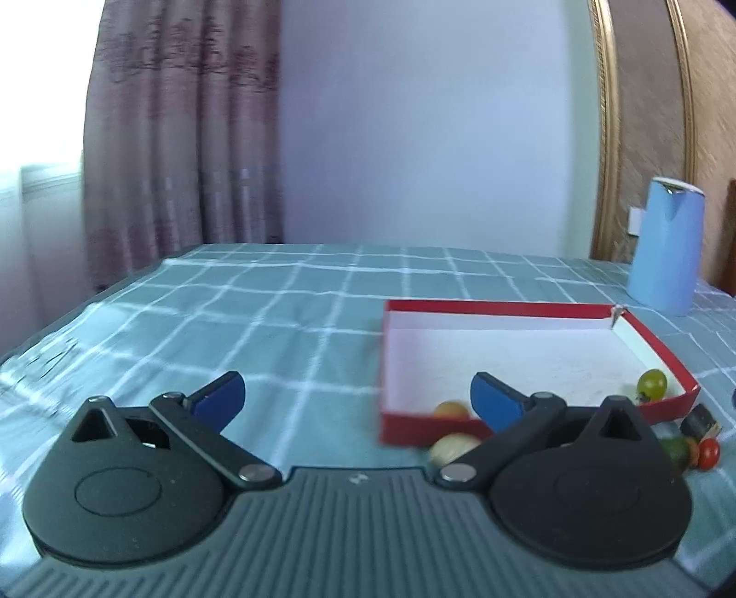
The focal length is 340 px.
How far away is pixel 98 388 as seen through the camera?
0.822ft

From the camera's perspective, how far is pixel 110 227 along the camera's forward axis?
74.1cm

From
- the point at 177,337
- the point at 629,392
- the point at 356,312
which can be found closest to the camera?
the point at 629,392

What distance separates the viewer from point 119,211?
2.508 ft

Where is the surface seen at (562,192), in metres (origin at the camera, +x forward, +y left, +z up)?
(0.996, -0.698, 0.342)

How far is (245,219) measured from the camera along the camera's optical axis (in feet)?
4.14

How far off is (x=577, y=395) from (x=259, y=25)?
4.972 ft

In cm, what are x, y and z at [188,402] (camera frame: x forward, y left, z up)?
(9.4, 5.4, -3.4)

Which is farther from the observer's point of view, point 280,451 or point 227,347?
point 227,347

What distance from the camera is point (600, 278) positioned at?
0.57m

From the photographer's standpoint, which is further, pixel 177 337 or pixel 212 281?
pixel 212 281

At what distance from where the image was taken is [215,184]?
1004 mm

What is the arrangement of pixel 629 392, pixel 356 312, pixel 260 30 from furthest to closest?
pixel 260 30 → pixel 356 312 → pixel 629 392

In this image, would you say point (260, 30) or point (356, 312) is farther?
point (260, 30)

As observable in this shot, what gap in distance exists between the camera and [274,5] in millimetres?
1047

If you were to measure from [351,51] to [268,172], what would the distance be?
1.985 ft

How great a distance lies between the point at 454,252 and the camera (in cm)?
70.4

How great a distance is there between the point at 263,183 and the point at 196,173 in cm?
41.8

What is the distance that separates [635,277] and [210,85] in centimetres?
123.0

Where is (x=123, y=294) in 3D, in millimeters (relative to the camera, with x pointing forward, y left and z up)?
(470, 390, -3)

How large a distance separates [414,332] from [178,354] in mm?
259

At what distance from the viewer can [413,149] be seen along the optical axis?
114.3 cm

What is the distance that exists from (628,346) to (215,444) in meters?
0.45
